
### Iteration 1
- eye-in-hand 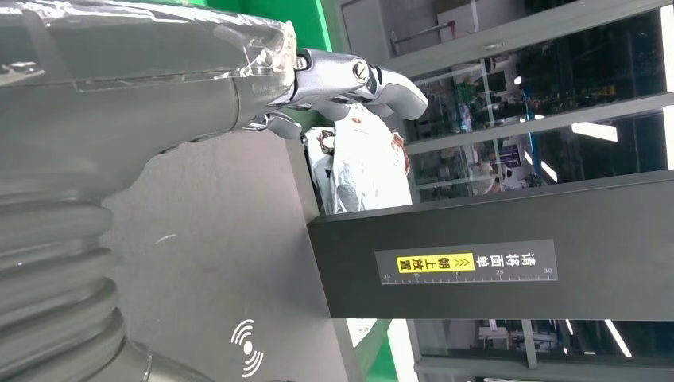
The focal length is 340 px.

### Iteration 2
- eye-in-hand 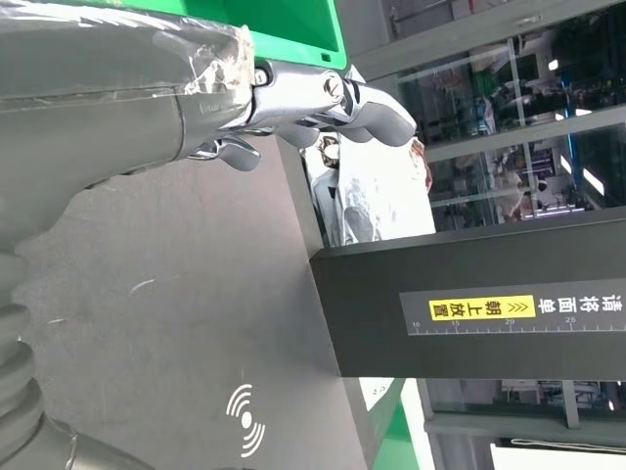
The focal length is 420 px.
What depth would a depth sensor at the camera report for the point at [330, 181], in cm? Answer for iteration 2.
roughly 53.7 cm

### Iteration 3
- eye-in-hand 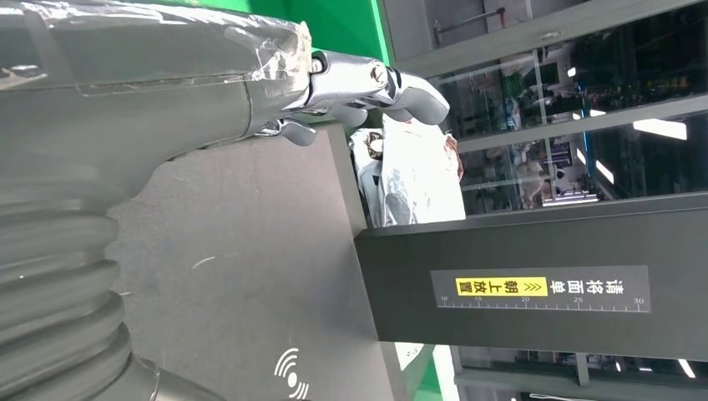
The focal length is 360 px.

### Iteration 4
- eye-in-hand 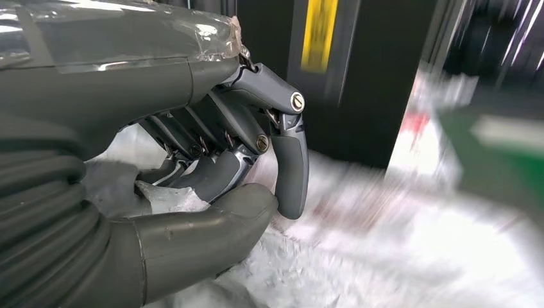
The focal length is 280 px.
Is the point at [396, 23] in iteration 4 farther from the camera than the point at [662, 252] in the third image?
no
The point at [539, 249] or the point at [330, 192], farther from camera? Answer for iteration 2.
the point at [330, 192]

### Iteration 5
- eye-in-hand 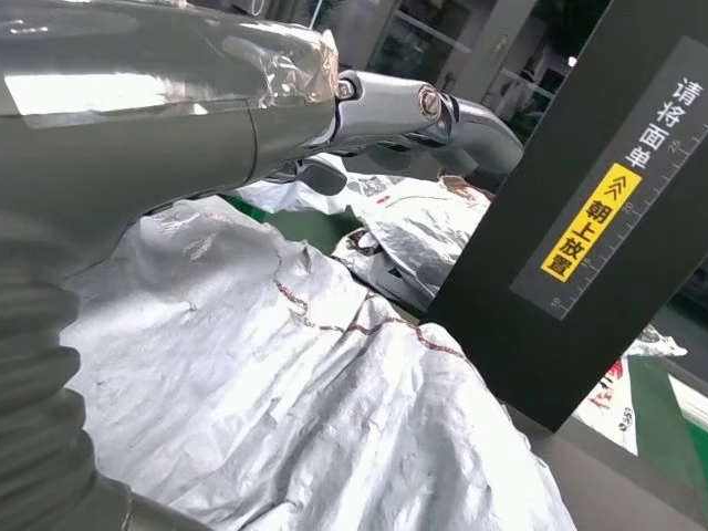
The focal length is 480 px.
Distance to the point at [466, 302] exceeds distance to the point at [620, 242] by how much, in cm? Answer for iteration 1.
roughly 7.7 cm
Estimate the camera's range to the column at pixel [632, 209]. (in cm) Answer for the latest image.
roughly 32.1 cm
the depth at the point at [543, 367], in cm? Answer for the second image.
roughly 39.6 cm
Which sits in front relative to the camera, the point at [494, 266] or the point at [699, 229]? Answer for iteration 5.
the point at [699, 229]
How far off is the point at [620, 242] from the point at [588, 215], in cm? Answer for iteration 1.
roughly 4.0 cm
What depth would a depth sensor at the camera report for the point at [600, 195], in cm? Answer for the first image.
roughly 34.3 cm
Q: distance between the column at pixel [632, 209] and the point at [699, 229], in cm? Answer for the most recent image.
roughly 4.6 cm
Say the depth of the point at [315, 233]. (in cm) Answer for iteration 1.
roughly 48.7 cm
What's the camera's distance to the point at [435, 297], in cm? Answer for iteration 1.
roughly 43.7 cm
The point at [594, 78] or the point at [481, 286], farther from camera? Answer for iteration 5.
the point at [481, 286]
